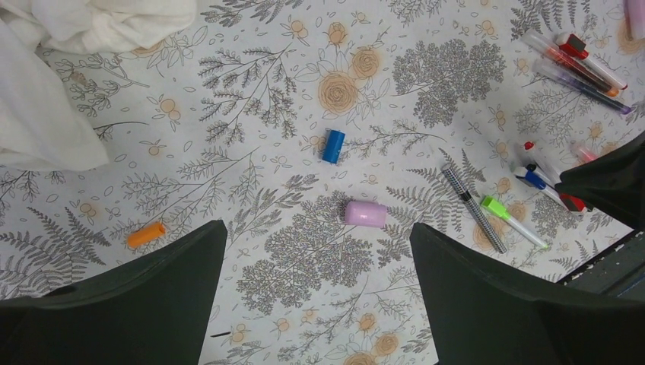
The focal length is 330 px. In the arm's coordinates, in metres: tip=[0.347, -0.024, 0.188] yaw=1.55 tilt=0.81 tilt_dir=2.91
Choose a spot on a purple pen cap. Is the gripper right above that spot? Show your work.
Purple pen cap: at (366, 213)
Going straight down, the gripper lands at: (282, 189)
Error right in the picture ≈ 0.080 m
Error up in the picture ≈ -0.022 m
Picture right, in the arm's axes = (cos(yaw), sin(yaw)) = (cos(1.55), sin(1.55)) = (0.021, 1.000)
Picture up, in the arm's axes = (-sin(yaw), cos(yaw)) = (-1.000, 0.021)
Move = error right × picture right + error up × picture up = 0.080 × (0.021, 1.000) + (-0.022) × (-1.000, 0.021) = (0.024, 0.080) m
Goal = tip + move = (0.347, -0.024) + (0.024, 0.080) = (0.371, 0.056) m
Distance to move = √(0.024² + 0.080²) = 0.084 m
Lined up (within 0.02 m)? 0.084 ≥ 0.02, so no
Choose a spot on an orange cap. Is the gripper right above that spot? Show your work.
Orange cap: at (153, 231)
Going straight down, the gripper lands at: (282, 189)
Error right in the picture ≈ -0.118 m
Error up in the picture ≈ -0.036 m
Picture right, in the arm's axes = (cos(yaw), sin(yaw)) = (cos(1.55), sin(1.55)) = (0.021, 1.000)
Picture up, in the arm's axes = (-sin(yaw), cos(yaw)) = (-1.000, 0.021)
Move = error right × picture right + error up × picture up = -0.118 × (0.021, 1.000) + (-0.036) × (-1.000, 0.021) = (0.034, -0.119) m
Goal = tip + move = (0.347, -0.024) + (0.034, -0.119) = (0.381, -0.143) m
Distance to move = √(0.034² + (-0.119)²) = 0.124 m
Lined up (within 0.02 m)? 0.124 ≥ 0.02, so no
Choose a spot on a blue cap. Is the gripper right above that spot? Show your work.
Blue cap: at (337, 136)
Going straight down, the gripper lands at: (282, 189)
Error right in the picture ≈ 0.051 m
Error up in the picture ≈ 0.052 m
Picture right, in the arm's axes = (cos(yaw), sin(yaw)) = (cos(1.55), sin(1.55)) = (0.021, 1.000)
Picture up, in the arm's axes = (-sin(yaw), cos(yaw)) = (-1.000, 0.021)
Move = error right × picture right + error up × picture up = 0.051 × (0.021, 1.000) + 0.052 × (-1.000, 0.021) = (-0.051, 0.052) m
Goal = tip + move = (0.347, -0.024) + (-0.051, 0.052) = (0.296, 0.028) m
Distance to move = √((-0.051)² + 0.052²) = 0.073 m
Lined up (within 0.02 m)? 0.073 ≥ 0.02, so no
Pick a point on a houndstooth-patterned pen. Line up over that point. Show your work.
Houndstooth-patterned pen: at (449, 172)
Going straight down, the gripper lands at: (282, 189)
Error right in the picture ≈ 0.177 m
Error up in the picture ≈ 0.017 m
Picture right, in the arm's axes = (cos(yaw), sin(yaw)) = (cos(1.55), sin(1.55)) = (0.021, 1.000)
Picture up, in the arm's axes = (-sin(yaw), cos(yaw)) = (-1.000, 0.021)
Move = error right × picture right + error up × picture up = 0.177 × (0.021, 1.000) + 0.017 × (-1.000, 0.021) = (-0.013, 0.177) m
Goal = tip + move = (0.347, -0.024) + (-0.013, 0.177) = (0.334, 0.153) m
Distance to move = √((-0.013)² + 0.177²) = 0.177 m
Lined up already (within 0.02 m)? 0.177 ≥ 0.02, so no
